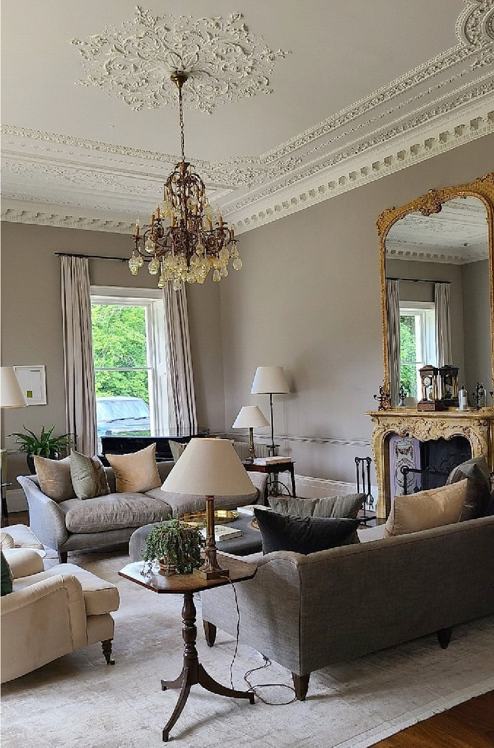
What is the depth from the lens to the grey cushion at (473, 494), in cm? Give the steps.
Edges: (468, 460), (468, 520)
Actual size parallel to the image plane ~ 35.0 cm
Size in pixels = 520 - 460 = 60 px
Focal length ~ 660 px
Distance = focal length * actual size / size in pixels = 660 * 35.0 / 60 = 385.0 cm
